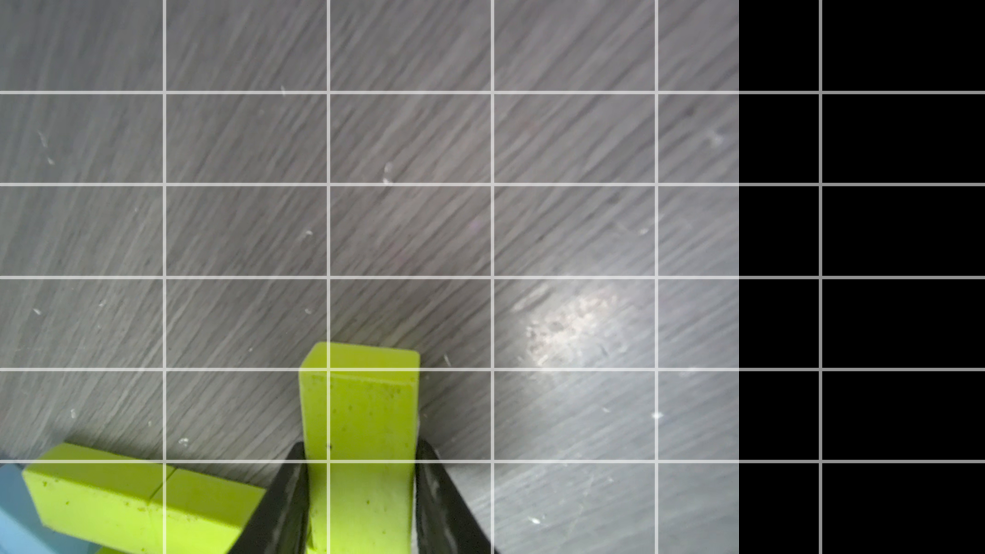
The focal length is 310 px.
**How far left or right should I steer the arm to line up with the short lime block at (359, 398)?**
0.3 centimetres to the left

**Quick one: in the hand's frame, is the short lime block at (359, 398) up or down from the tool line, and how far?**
3.1 centimetres up

